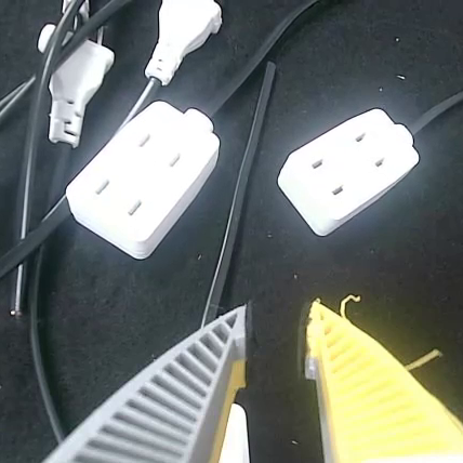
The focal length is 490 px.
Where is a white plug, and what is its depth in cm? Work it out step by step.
Pixel: (77, 80)
Opposite edges: (52, 140), (94, 42)
Apparent span = √((94 − 52)² + (140 − 42)²) = 107 px
Real span ≈ 4.0 cm
Distance from the camera = focal length × real span / apparent span = 490 × 4.0 / 107 = 18.3 cm
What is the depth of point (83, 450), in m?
0.082
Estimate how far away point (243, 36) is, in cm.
21.1
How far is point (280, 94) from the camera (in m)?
0.206
